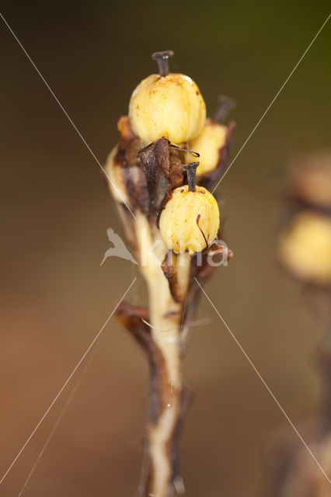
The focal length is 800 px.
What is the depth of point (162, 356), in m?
0.09
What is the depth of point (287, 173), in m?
0.12
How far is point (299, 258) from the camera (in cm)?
11.9
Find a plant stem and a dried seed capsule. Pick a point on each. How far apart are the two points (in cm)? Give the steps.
Plant stem: pixel (170, 357), depth ≈ 8.6 cm
Dried seed capsule: pixel (167, 106), depth ≈ 7.7 cm
Gap across the image ≈ 2.5 cm
Depth gap = 8.6 - 7.7 = 0.9 cm
Distance = √(gap across the image² + depth gap²) = √(2.5² + 0.9²) = 2.7 cm
